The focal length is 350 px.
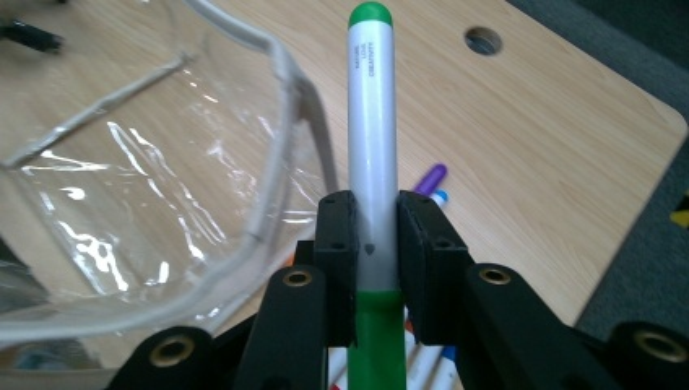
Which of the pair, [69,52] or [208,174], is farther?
[69,52]

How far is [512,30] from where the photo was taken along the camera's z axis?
1.484 ft

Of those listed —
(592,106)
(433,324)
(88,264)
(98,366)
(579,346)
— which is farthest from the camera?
(592,106)

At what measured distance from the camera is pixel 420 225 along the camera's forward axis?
8.3cm

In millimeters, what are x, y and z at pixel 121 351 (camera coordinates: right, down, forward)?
(-173, 122, 272)

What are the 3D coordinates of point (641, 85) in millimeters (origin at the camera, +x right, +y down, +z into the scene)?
(1104, -408, 1303)

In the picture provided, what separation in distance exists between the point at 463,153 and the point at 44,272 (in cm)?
39.8

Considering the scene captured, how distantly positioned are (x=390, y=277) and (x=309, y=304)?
39 mm

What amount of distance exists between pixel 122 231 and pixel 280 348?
0.317 meters

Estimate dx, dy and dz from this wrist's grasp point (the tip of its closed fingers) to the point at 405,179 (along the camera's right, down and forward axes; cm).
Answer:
(5.3, -2.2, 24.2)

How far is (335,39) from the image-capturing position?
16.48 inches

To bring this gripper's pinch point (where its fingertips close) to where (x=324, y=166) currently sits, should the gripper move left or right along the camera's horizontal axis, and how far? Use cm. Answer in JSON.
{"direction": "left", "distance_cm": 2.3}

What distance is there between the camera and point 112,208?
0.316 meters

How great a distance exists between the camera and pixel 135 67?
380mm

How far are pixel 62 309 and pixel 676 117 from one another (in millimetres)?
664

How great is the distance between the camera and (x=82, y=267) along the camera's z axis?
294 mm

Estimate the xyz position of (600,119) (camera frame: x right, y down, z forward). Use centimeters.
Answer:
(29.8, -8.8, 40.7)

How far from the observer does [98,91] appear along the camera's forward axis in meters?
0.364

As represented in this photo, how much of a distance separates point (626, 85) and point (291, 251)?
0.452 metres

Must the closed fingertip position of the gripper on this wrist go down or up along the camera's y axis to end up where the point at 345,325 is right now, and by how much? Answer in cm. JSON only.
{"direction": "down", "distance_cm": 2.1}

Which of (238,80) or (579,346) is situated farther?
(238,80)

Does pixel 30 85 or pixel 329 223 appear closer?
pixel 329 223

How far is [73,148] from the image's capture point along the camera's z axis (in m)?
0.335

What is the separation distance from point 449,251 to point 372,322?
3.3 centimetres

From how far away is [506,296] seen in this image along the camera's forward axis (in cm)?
6.3

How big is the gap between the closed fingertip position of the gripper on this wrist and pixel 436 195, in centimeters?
23.6

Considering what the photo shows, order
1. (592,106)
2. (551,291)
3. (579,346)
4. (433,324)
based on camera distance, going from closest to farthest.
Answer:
(579,346)
(433,324)
(551,291)
(592,106)
